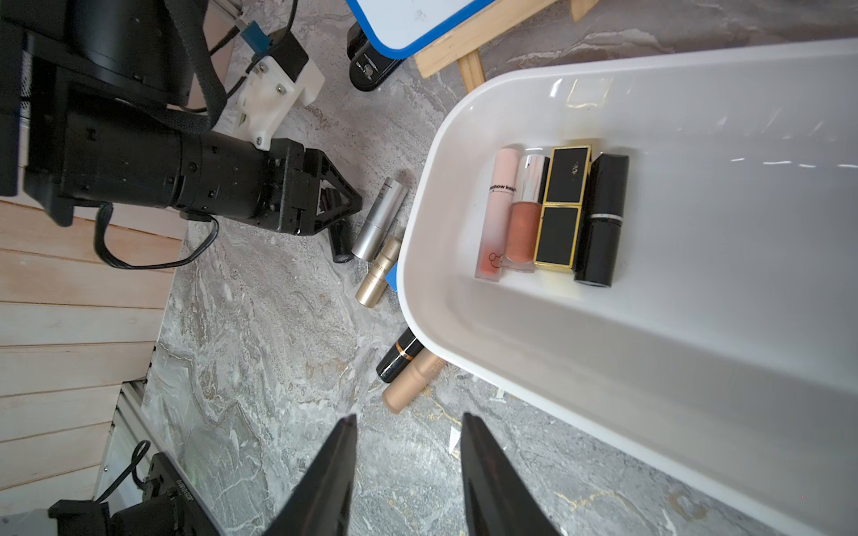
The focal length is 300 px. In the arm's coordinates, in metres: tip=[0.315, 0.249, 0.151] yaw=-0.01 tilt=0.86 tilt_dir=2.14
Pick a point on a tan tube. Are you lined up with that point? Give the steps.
Tan tube: pixel (411, 379)
Spot straight below the gripper: (427, 437)
Error right in the image ≈ -0.083 m
Error up in the image ≈ -0.001 m
Image right, in the arm's axes = (cos(yaw), sin(yaw)) = (cos(-0.01), sin(-0.01)) = (1.000, -0.010)
Image up, in the arm's axes = (-sin(yaw), cos(yaw)) = (0.010, 1.000)
Move = error right × image right + error up × image up = -0.083 × (1.000, -0.010) + (-0.001) × (0.010, 1.000) = (-0.083, 0.000) m
Goal = tip + move = (0.315, 0.249) + (-0.083, 0.000) = (0.232, 0.249) m
Distance to move = √((-0.083)² + 0.000²) = 0.083 m
Lined up (within 0.02 m)? 0.083 ≥ 0.02, so no
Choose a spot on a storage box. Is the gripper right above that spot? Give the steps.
Storage box: pixel (696, 349)
Spot straight below the gripper: (427, 437)
Error right in the image ≈ 0.091 m
Error up in the image ≈ 0.024 m
Image right, in the arm's axes = (cos(yaw), sin(yaw)) = (cos(-0.01), sin(-0.01)) = (1.000, -0.010)
Image up, in the arm's axes = (-sin(yaw), cos(yaw)) = (0.010, 1.000)
Move = error right × image right + error up × image up = 0.091 × (1.000, -0.010) + 0.024 × (0.010, 1.000) = (0.091, 0.023) m
Goal = tip + move = (0.315, 0.249) + (0.091, 0.023) = (0.406, 0.272) m
Distance to move = √(0.091² + 0.023²) = 0.094 m
Lined up (within 0.02 m)? 0.094 ≥ 0.02, so no
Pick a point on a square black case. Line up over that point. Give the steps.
Square black case: pixel (561, 197)
Spot straight below the gripper: (427, 437)
Error right in the image ≈ 0.036 m
Error up in the image ≈ 0.110 m
Image right, in the arm's axes = (cos(yaw), sin(yaw)) = (cos(-0.01), sin(-0.01)) = (1.000, -0.010)
Image up, in the arm's axes = (-sin(yaw), cos(yaw)) = (0.010, 1.000)
Move = error right × image right + error up × image up = 0.036 × (1.000, -0.010) + 0.110 × (0.010, 1.000) = (0.037, 0.110) m
Goal = tip + move = (0.315, 0.249) + (0.037, 0.110) = (0.352, 0.359) m
Distance to move = √(0.037² + 0.110²) = 0.116 m
Lined up already (within 0.02 m)? 0.116 ≥ 0.02, so no
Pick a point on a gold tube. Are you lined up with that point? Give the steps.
Gold tube: pixel (378, 274)
Spot straight below the gripper: (427, 437)
Error right in the image ≈ -0.118 m
Error up in the image ≈ 0.081 m
Image right, in the arm's axes = (cos(yaw), sin(yaw)) = (cos(-0.01), sin(-0.01)) = (1.000, -0.010)
Image up, in the arm's axes = (-sin(yaw), cos(yaw)) = (0.010, 1.000)
Move = error right × image right + error up × image up = -0.118 × (1.000, -0.010) + 0.081 × (0.010, 1.000) = (-0.117, 0.082) m
Goal = tip + move = (0.315, 0.249) + (-0.117, 0.082) = (0.198, 0.331) m
Distance to move = √((-0.117)² + 0.082²) = 0.143 m
Lined up (within 0.02 m)? 0.143 ≥ 0.02, so no
